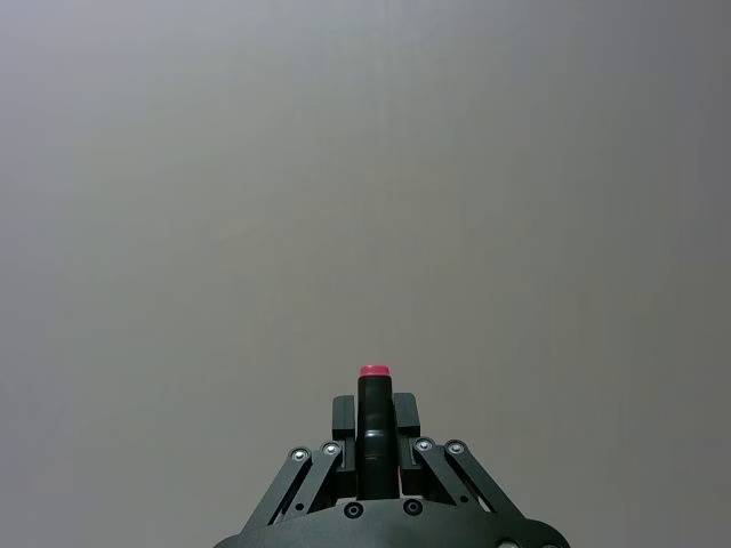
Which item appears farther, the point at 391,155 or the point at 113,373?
the point at 113,373

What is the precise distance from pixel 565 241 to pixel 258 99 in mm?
220

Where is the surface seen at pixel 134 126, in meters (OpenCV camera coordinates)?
(-0.168, -0.110, 0.330)

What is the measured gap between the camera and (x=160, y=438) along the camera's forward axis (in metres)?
0.344

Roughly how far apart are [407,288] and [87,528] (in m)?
0.329

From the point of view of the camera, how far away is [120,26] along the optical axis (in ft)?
1.071

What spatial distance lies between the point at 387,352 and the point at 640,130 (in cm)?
20.0

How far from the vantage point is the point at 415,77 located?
281 millimetres

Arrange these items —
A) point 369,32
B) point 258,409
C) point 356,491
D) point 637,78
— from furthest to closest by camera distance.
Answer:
point 258,409 → point 369,32 → point 637,78 → point 356,491

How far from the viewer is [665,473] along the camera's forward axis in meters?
0.266

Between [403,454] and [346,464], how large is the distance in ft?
0.056

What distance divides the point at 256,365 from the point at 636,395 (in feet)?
0.808

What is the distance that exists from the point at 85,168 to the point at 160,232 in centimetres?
8.1

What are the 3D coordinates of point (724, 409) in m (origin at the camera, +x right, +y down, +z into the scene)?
(0.209, 0.078, 0.257)

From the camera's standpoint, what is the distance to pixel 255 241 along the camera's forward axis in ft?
1.034

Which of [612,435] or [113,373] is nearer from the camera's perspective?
[612,435]

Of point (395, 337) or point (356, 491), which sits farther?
point (395, 337)

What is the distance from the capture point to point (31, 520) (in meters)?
0.375

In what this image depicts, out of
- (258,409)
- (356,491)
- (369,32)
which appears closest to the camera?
(356,491)

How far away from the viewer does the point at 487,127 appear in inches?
10.77

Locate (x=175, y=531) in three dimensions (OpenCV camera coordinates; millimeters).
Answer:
(-145, 201, 347)

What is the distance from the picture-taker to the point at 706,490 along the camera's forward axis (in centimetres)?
26.2

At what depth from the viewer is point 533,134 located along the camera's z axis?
0.268m
